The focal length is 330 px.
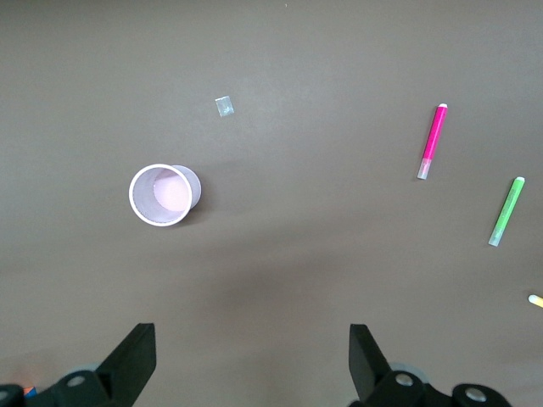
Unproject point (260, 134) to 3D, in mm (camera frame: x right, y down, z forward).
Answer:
(-22, -123, 556)

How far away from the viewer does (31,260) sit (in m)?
0.569

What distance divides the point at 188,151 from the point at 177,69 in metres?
0.132

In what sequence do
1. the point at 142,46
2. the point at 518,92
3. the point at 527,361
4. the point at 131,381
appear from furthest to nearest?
1. the point at 527,361
2. the point at 518,92
3. the point at 142,46
4. the point at 131,381

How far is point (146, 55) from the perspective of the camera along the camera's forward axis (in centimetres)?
52.8

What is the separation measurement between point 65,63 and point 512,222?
32.36 inches

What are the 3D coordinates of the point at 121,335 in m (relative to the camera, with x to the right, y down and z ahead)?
(-0.279, 0.235, 0.598)

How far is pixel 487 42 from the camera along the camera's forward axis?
551 mm

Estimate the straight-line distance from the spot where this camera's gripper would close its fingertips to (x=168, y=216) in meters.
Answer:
0.385

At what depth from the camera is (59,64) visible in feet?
1.720

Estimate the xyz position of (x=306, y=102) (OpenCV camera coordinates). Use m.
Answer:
(0.055, -0.176, 0.551)

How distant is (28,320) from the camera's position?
0.586 metres

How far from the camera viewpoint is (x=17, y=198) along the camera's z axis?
0.553 m

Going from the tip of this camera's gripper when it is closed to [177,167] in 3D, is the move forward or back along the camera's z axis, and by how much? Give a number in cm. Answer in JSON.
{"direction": "forward", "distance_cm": 36.8}

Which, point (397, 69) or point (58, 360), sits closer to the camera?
point (397, 69)

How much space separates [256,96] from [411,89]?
263 millimetres

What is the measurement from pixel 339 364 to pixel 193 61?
0.604 m

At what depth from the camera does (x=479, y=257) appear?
0.608m

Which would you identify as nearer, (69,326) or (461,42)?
(461,42)

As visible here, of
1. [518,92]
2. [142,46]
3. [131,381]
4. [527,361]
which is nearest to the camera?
[131,381]

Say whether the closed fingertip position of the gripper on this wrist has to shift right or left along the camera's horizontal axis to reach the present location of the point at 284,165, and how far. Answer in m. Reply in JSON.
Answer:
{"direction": "right", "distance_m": 0.028}

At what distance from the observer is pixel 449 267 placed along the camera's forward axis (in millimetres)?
608

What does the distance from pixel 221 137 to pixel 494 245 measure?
535mm

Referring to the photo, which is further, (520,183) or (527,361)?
(527,361)

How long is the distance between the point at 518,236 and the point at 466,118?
0.805ft

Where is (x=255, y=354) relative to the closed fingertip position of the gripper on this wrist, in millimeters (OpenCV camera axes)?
(-24, 215, 451)

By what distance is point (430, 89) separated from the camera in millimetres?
558
